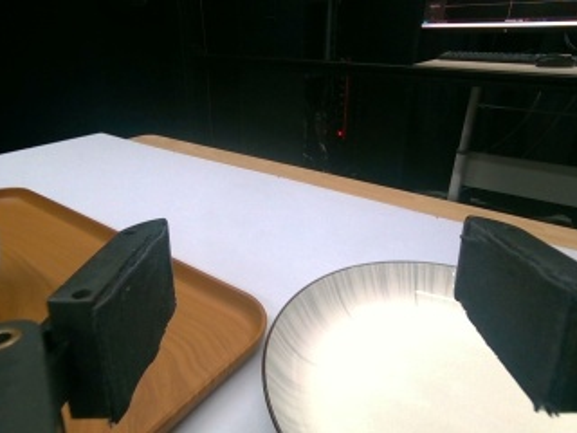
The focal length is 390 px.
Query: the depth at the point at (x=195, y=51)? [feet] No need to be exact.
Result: 5 ft.
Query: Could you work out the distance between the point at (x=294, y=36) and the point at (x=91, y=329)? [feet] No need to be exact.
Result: 5 ft.
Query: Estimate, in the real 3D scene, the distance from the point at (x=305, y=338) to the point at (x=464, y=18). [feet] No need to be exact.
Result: 5 ft.
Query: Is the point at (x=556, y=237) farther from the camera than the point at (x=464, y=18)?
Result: No.
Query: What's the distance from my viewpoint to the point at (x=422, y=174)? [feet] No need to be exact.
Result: 6 ft.
